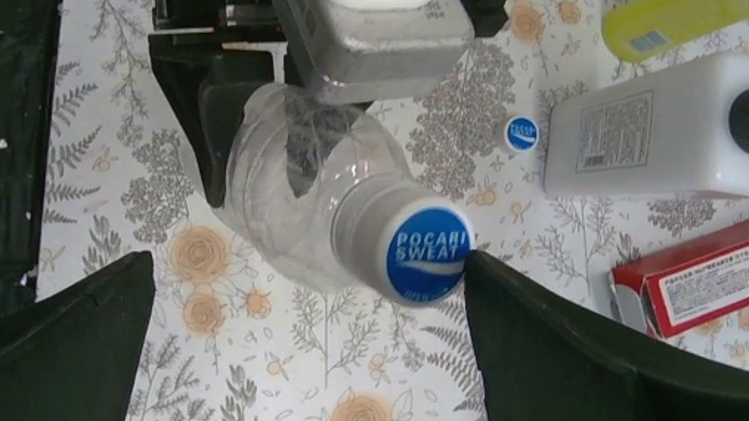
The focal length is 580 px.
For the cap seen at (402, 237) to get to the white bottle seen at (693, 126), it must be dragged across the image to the right.
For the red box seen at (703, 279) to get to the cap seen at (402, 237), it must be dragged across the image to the left.
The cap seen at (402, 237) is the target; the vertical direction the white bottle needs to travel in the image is down.
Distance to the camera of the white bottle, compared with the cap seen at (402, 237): farther.
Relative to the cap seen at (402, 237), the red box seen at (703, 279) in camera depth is farther.
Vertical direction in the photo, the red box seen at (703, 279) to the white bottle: up.
